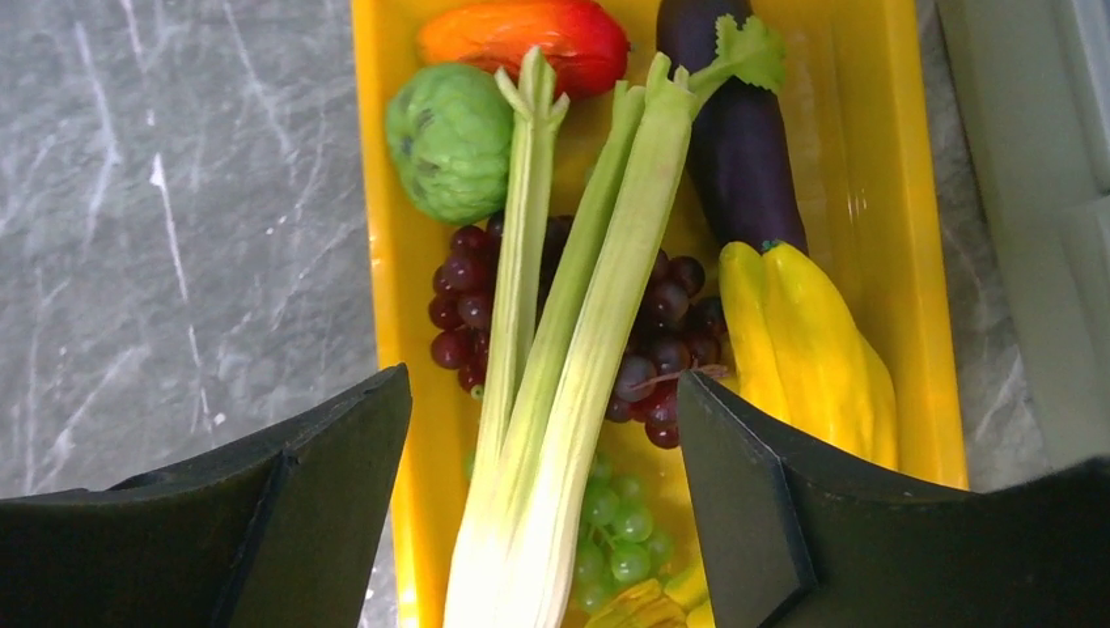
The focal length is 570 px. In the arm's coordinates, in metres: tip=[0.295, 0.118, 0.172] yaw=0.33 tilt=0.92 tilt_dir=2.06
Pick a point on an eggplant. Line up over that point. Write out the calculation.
Eggplant: at (737, 160)
Spot straight below the gripper: (593, 365)
Gap right in the image ≈ 0.059 m
Gap up in the image ≈ 0.092 m
Image right, in the arm's axes = (cos(yaw), sin(yaw)) = (cos(0.33), sin(0.33)) = (0.946, 0.324)
Image up, in the arm's axes = (-sin(yaw), cos(yaw)) = (-0.324, 0.946)
Move = gap right * image right + gap up * image up = 0.059 * (0.946, 0.324) + 0.092 * (-0.324, 0.946) = (0.026, 0.106) m
Goal = tip + move = (0.295, 0.118) + (0.026, 0.106) = (0.321, 0.224) m
Distance to move = sqrt(0.026^2 + 0.106^2) = 0.109 m
Lined up already (within 0.02 m)? 0.109 >= 0.02, so no
